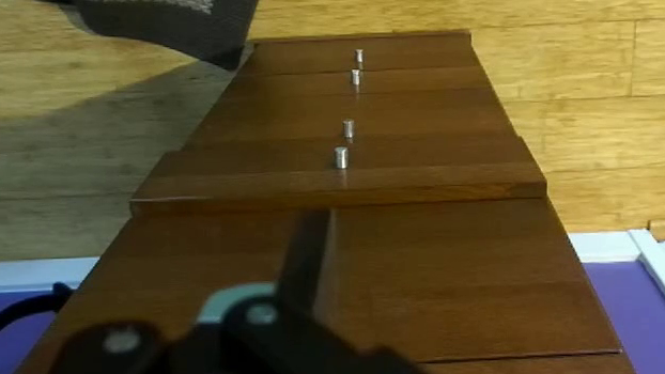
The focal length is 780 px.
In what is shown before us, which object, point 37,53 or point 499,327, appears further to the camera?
point 37,53

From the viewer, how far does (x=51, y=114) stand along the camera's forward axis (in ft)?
4.615

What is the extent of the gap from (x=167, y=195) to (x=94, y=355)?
2.006ft

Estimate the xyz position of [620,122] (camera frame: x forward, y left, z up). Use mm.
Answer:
(1393, -528, 118)

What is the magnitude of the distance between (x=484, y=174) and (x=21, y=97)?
3.230ft

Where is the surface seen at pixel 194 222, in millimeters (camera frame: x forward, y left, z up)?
(662, 113, -29)

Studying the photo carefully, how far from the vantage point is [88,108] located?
1.398m

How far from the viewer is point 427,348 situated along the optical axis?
18.28 inches

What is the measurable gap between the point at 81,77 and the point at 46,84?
0.063m

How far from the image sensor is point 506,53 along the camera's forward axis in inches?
53.68

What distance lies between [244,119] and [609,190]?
81.1 centimetres

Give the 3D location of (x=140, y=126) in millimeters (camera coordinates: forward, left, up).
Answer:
(1409, 335, 108)

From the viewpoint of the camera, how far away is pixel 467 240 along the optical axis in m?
0.596

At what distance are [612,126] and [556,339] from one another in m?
1.024

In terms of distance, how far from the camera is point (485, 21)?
4.415 feet

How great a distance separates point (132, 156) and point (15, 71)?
0.781 feet

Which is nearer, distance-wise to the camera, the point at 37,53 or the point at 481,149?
the point at 481,149

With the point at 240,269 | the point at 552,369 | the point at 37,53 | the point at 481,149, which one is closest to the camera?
the point at 552,369

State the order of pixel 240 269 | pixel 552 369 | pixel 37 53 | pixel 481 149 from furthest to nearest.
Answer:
1. pixel 37 53
2. pixel 481 149
3. pixel 240 269
4. pixel 552 369

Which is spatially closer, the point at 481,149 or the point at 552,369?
the point at 552,369

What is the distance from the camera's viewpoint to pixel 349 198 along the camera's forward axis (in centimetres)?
67.9

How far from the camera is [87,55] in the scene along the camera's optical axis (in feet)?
4.456

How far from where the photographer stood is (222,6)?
4.148 feet
